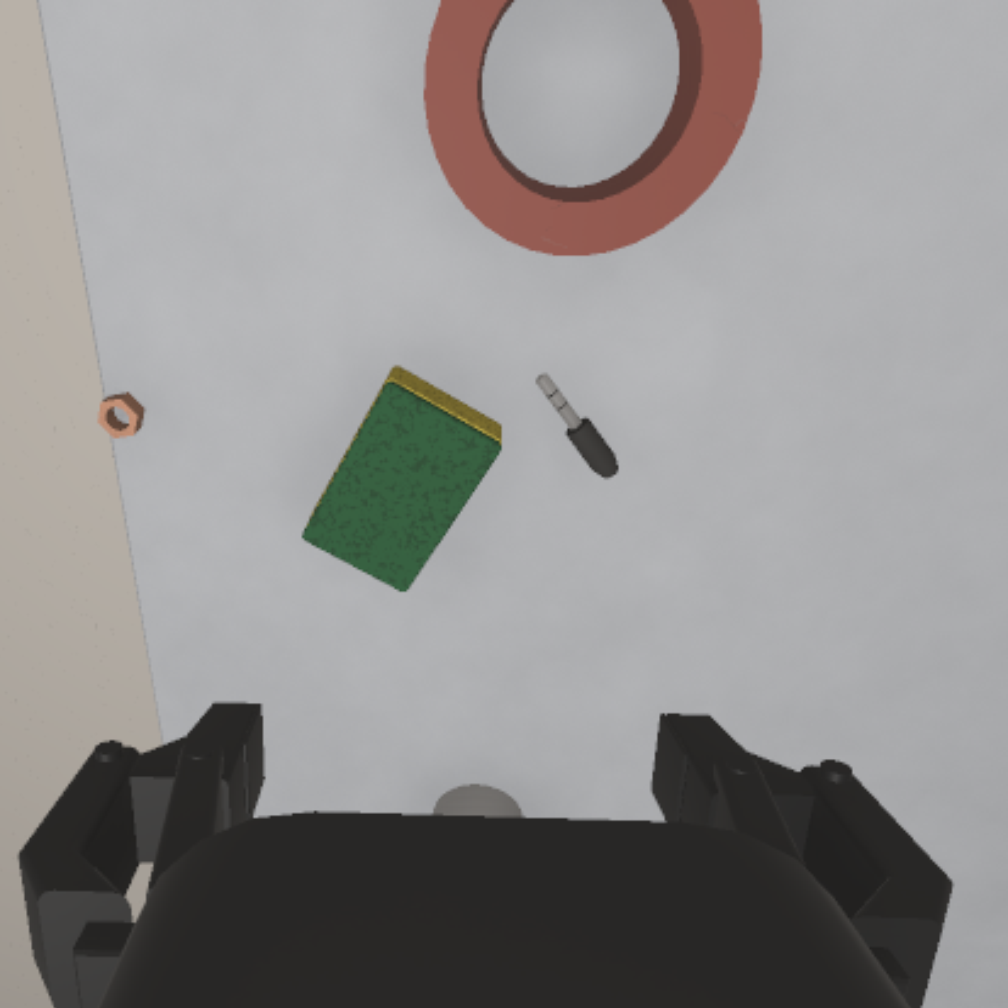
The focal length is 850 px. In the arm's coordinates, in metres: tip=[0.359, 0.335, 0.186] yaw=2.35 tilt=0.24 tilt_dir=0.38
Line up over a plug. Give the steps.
Plug: at (580, 432)
Where the gripper would land: (491, 349)
Gap right in the picture ≈ 0.043 m
Gap up in the picture ≈ -0.033 m
Picture right, in the arm's axes = (cos(yaw), sin(yaw)) = (cos(2.35), sin(2.35)) = (-0.703, 0.711)
Picture up, in the arm's axes = (-sin(yaw), cos(yaw)) = (-0.711, -0.703)
Move = gap right × picture right + gap up × picture up = 0.043 × (-0.703, 0.711) + (-0.033) × (-0.711, -0.703) = (-0.007, 0.054) m
New position = tip + move = (0.359, 0.335) + (-0.007, 0.054) = (0.352, 0.389) m
Distance to move = √((-0.007)² + 0.054²) = 0.054 m
Lined up before moving (within 0.02 m)? 0.054 ≥ 0.02, so no
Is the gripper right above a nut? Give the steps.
Nut: at (115, 422)
Where the gripper would land: (491, 349)
Gap right in the picture ≈ -0.187 m
Gap up in the picture ≈ -0.044 m
Picture right, in the arm's axes = (cos(yaw), sin(yaw)) = (cos(2.35), sin(2.35)) = (-0.703, 0.711)
Picture up, in the arm's axes = (-sin(yaw), cos(yaw)) = (-0.711, -0.703)
Move = gap right × picture right + gap up × picture up = -0.187 × (-0.703, 0.711) + (-0.044) × (-0.711, -0.703) = (0.163, -0.102) m
New position = tip + move = (0.359, 0.335) + (0.163, -0.102) = (0.522, 0.233) m
Distance to move = √(0.163² + (-0.102)²) = 0.192 m
Lined up (within 0.02 m)? 0.192 ≥ 0.02, so no
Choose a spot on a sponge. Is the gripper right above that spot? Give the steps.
Sponge: at (402, 480)
Where the gripper would land: (491, 349)
Gap right in the picture ≈ -0.037 m
Gap up in the picture ≈ -0.055 m
Picture right, in the arm's axes = (cos(yaw), sin(yaw)) = (cos(2.35), sin(2.35)) = (-0.703, 0.711)
Picture up, in the arm's axes = (-sin(yaw), cos(yaw)) = (-0.711, -0.703)
Move = gap right × picture right + gap up × picture up = -0.037 × (-0.703, 0.711) + (-0.055) × (-0.711, -0.703) = (0.065, 0.012) m
New position = tip + move = (0.359, 0.335) + (0.065, 0.012) = (0.424, 0.347) m
Distance to move = √(0.065² + 0.012²) = 0.066 m
Lined up (within 0.02 m)? 0.066 ≥ 0.02, so no
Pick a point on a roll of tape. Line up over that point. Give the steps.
Roll of tape: at (624, 196)
Where the gripper would land: (491, 349)
Gap right in the picture ≈ 0.044 m
Gap up in the picture ≈ 0.072 m
Picture right, in the arm's axes = (cos(yaw), sin(yaw)) = (cos(2.35), sin(2.35)) = (-0.703, 0.711)
Picture up, in the arm's axes = (-sin(yaw), cos(yaw)) = (-0.711, -0.703)
Move = gap right × picture right + gap up × picture up = 0.044 × (-0.703, 0.711) + 0.072 × (-0.711, -0.703) = (-0.082, -0.019) m
New position = tip + move = (0.359, 0.335) + (-0.082, -0.019) = (0.277, 0.316) m
Distance to move = √((-0.082)² + (-0.019)²) = 0.084 m
Lined up before moving (within 0.02 m)? 0.084 ≥ 0.02, so no
